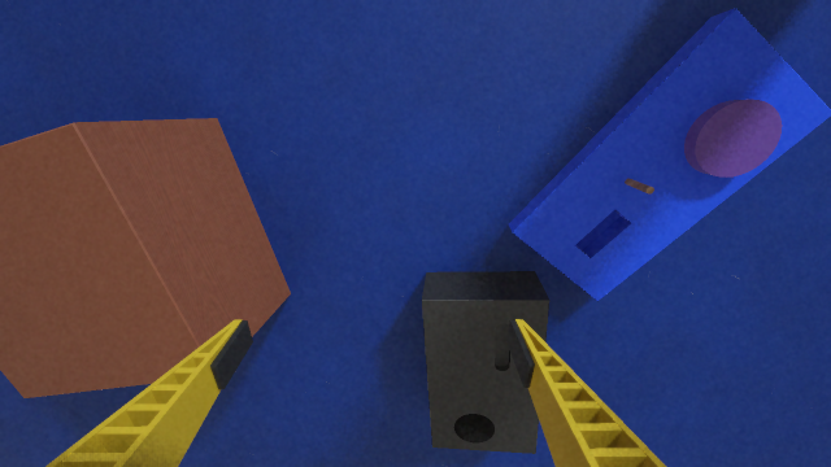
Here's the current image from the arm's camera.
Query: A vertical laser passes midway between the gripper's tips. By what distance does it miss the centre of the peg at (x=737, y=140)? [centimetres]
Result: 18.6
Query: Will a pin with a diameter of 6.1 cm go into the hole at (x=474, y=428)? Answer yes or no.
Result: No.
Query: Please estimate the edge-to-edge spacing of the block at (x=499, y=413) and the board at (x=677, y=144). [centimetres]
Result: 1.5
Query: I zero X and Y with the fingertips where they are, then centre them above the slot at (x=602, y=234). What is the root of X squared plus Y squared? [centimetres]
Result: 12.3
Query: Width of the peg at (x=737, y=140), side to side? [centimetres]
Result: 4.1
